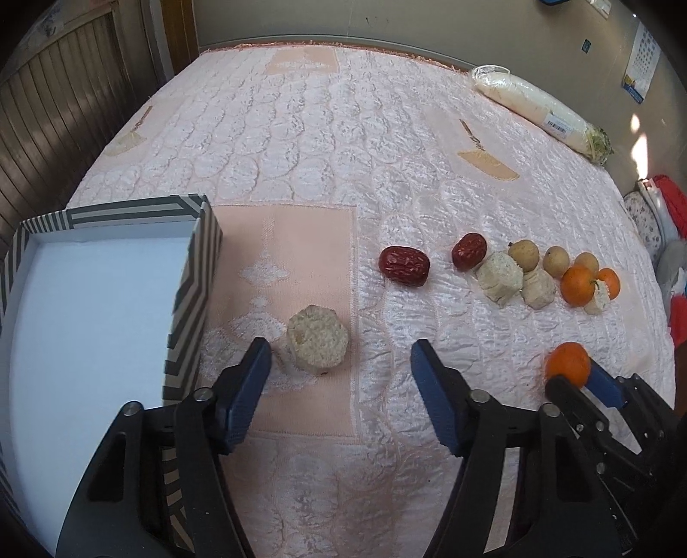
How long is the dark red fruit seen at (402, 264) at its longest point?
2.7 cm
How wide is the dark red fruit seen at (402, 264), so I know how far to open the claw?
1.9 cm
